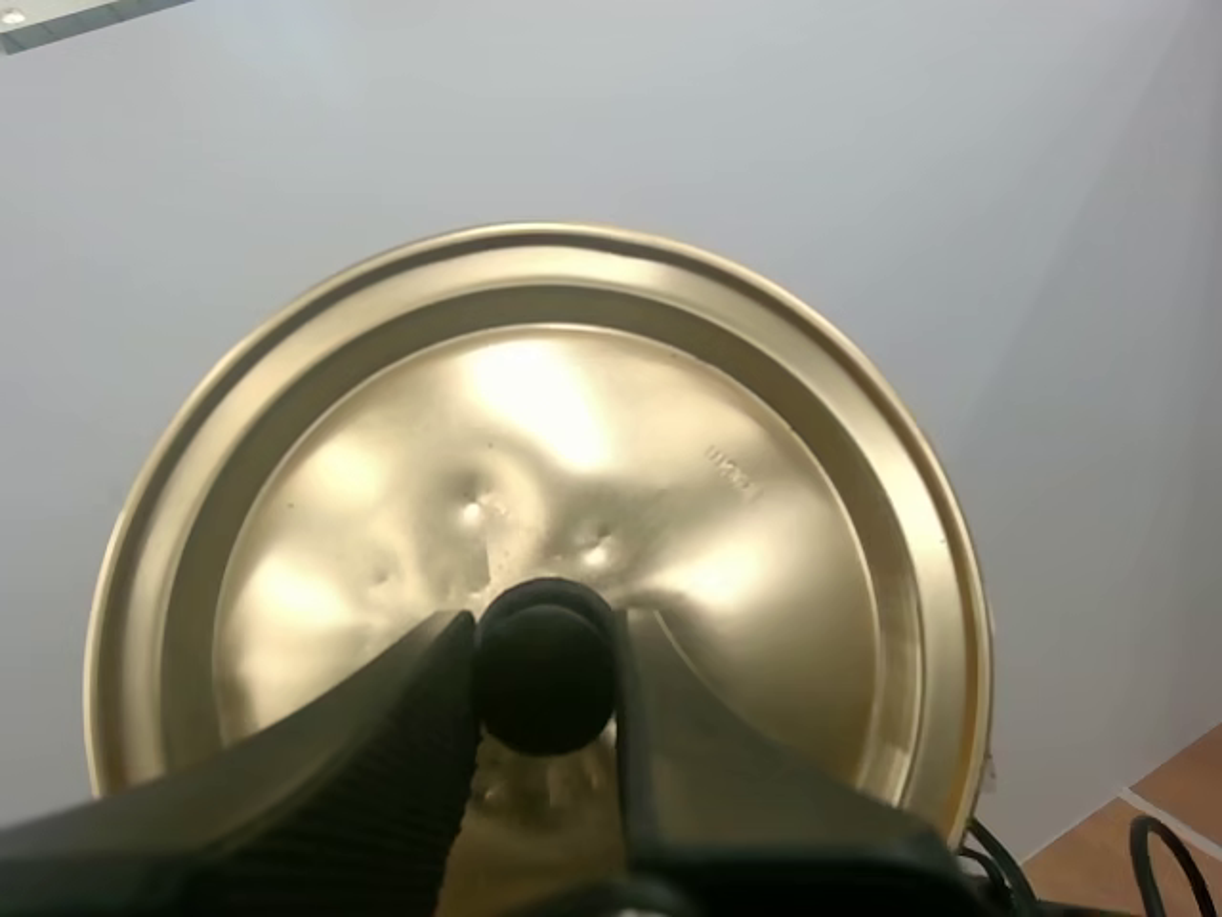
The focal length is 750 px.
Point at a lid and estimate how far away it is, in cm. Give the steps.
Location: (493, 409)
Edges: (130, 496), (969, 545)
Span in the image = √((969 - 130)² + (545 - 496)²) = 840 px
Actual span ≈ 15.8 cm
Depth = focal length · actual span / span in the image = 750 · 15.8 / 840 = 14.1 cm
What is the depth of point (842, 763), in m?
0.141
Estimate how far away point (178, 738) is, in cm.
13.9
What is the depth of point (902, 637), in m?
0.141
